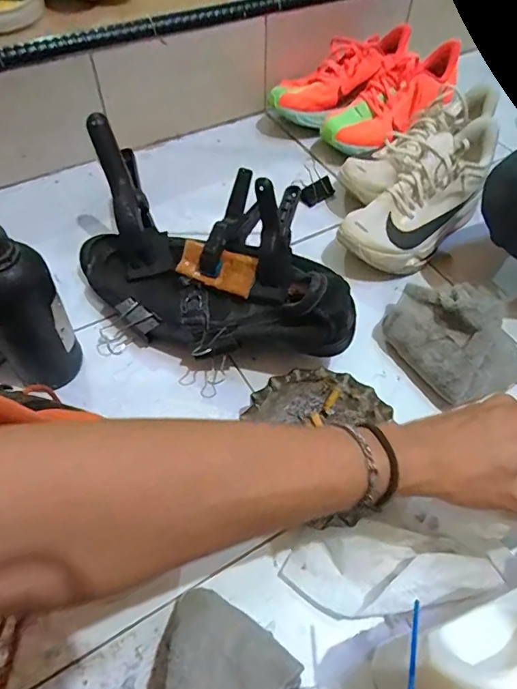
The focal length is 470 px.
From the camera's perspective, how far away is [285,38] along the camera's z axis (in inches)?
28.49

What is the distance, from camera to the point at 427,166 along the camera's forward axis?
1.858 ft

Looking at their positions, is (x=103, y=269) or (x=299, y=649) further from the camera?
(x=103, y=269)

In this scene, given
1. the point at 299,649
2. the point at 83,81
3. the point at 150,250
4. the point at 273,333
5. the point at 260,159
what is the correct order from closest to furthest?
the point at 299,649 < the point at 273,333 < the point at 150,250 < the point at 83,81 < the point at 260,159

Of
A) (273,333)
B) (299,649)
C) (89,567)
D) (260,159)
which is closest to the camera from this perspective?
(89,567)

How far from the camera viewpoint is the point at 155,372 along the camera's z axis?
0.504 meters

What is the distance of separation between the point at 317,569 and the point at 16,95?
652mm

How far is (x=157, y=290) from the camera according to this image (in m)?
0.519

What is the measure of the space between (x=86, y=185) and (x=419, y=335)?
1.677ft

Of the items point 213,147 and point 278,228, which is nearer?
point 278,228

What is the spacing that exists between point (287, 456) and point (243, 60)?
677mm

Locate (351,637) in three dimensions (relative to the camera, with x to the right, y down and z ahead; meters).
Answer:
(0.074, 0.232, 0.371)

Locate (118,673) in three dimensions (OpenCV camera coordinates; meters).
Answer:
(-0.106, 0.248, 0.354)

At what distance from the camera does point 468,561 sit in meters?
0.378

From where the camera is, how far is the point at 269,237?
0.459 metres

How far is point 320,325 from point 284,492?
0.220 metres

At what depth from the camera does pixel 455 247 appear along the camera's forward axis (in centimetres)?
63.1

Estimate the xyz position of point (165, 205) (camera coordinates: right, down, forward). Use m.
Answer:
(-0.126, -0.188, 0.635)

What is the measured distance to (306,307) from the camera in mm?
427

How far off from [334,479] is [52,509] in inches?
5.59

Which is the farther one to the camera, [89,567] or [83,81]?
[83,81]

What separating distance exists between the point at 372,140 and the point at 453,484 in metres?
0.558

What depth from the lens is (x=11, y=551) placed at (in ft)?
0.589
